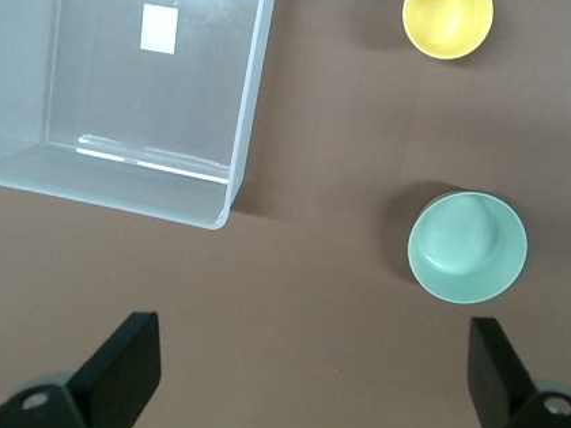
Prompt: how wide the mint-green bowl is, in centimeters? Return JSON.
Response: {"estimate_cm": 12.3}

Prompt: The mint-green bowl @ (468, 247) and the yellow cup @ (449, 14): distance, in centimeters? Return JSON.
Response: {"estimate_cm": 25.0}

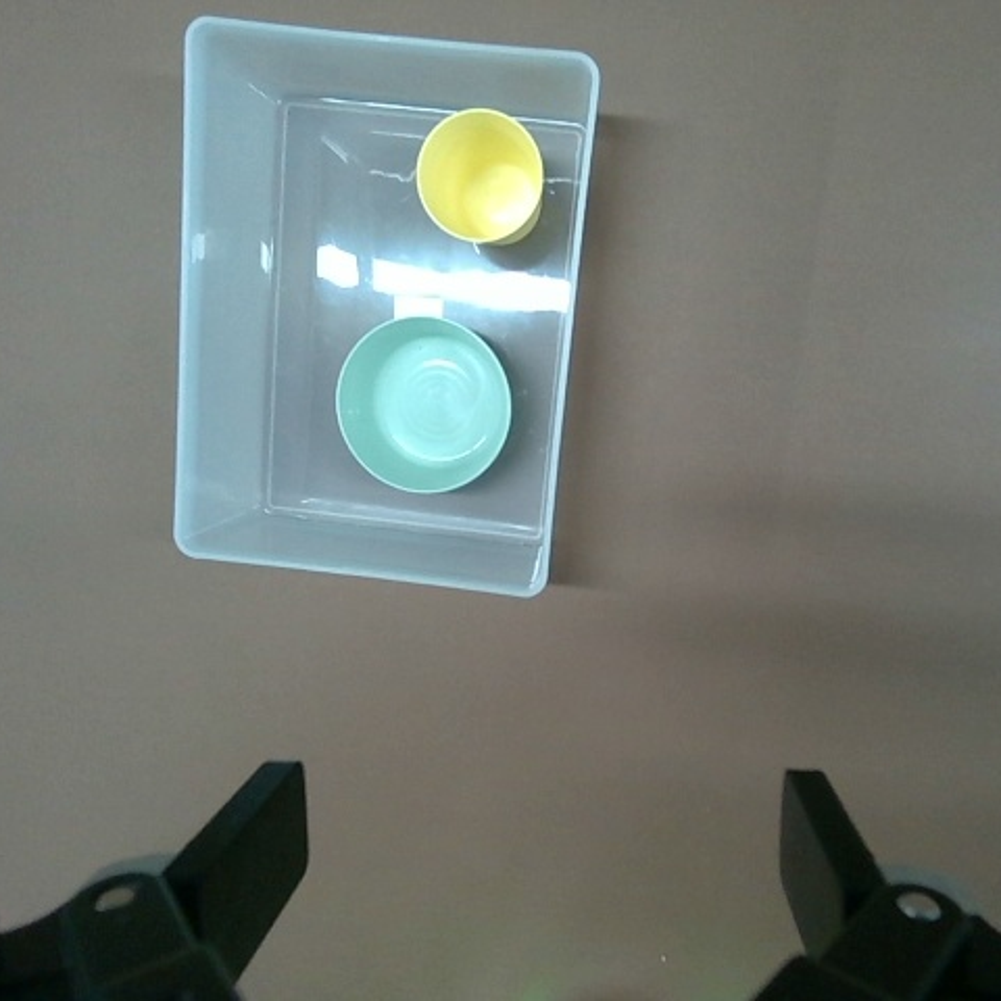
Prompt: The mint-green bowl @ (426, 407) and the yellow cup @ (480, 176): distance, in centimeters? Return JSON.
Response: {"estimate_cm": 16.6}

